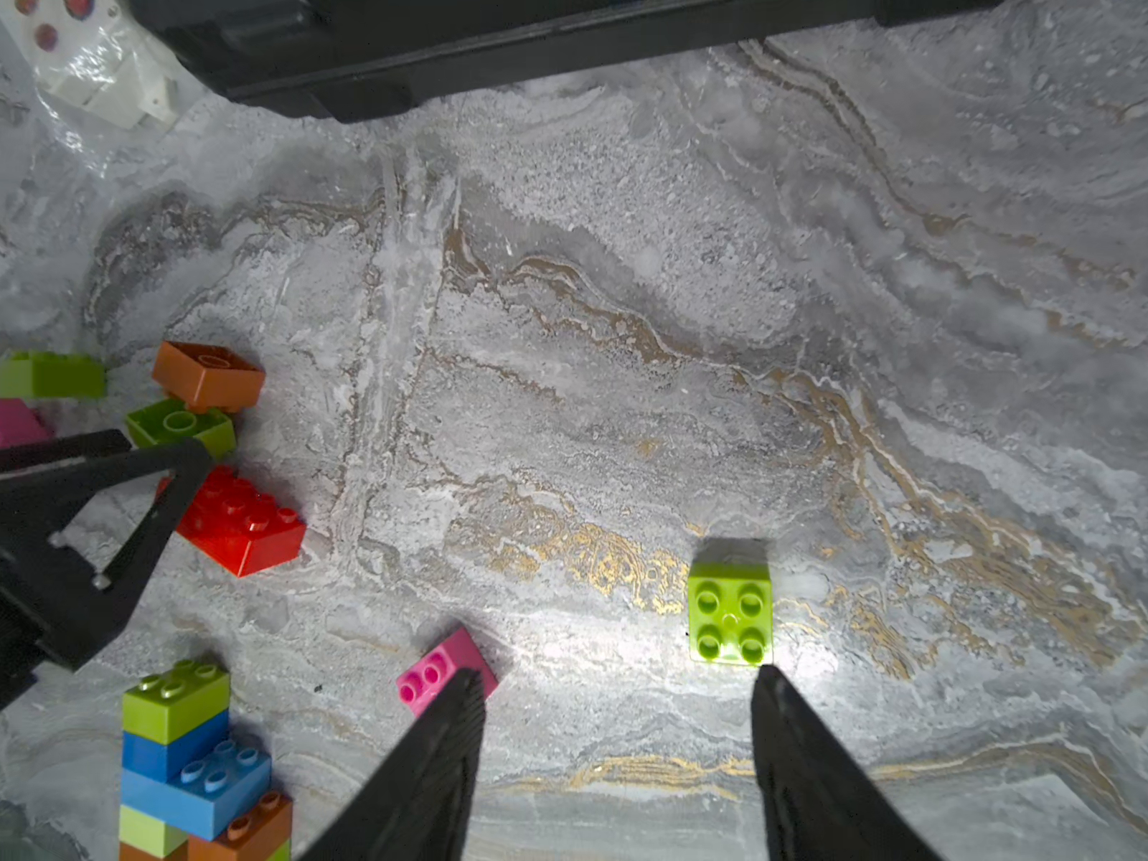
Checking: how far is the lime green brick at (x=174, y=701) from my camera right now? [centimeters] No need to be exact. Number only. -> 25
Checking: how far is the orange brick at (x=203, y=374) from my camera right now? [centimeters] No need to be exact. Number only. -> 23
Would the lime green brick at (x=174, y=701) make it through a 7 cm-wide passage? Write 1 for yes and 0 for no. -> 1
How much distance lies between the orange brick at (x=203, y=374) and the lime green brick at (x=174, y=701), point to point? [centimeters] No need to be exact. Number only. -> 16
